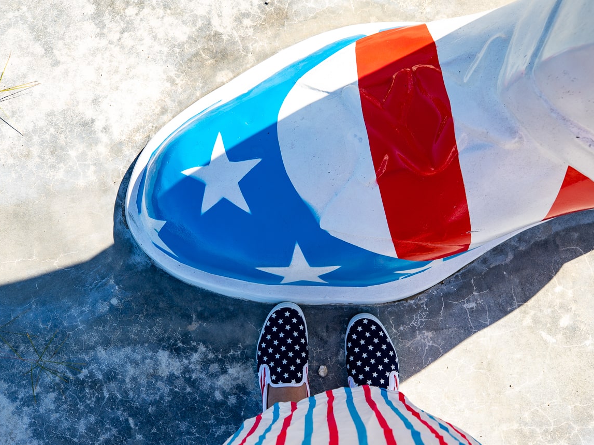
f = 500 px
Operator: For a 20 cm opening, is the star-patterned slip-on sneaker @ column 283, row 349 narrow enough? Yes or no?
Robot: yes
